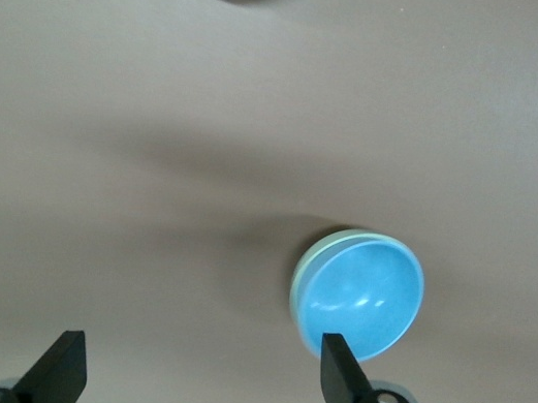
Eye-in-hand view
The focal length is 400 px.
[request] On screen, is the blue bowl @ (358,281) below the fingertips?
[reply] No.
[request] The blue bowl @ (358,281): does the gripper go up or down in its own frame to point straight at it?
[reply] The gripper should go down.
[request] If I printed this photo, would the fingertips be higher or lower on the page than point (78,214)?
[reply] In the photo, the fingertips appear lower than point (78,214).
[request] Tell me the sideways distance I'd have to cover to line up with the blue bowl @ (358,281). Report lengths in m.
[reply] Approximately 0.154 m right.
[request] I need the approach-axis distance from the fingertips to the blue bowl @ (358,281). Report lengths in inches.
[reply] Roughly 11.0 in ahead of the tips.
